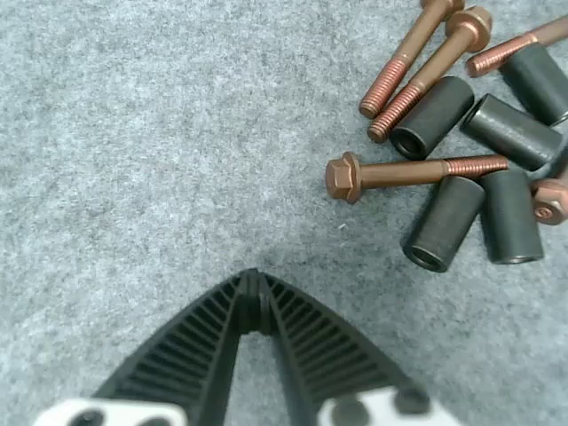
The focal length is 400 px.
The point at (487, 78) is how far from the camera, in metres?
It's about 0.183 m away.
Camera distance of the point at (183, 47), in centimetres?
Its depth is about 18.3 cm.
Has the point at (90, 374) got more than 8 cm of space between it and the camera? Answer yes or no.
yes
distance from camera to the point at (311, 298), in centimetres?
Roughly 11.1 cm from the viewpoint.
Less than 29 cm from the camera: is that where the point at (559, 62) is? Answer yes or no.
yes
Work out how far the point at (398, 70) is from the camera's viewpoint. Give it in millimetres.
Maybe 172 mm.
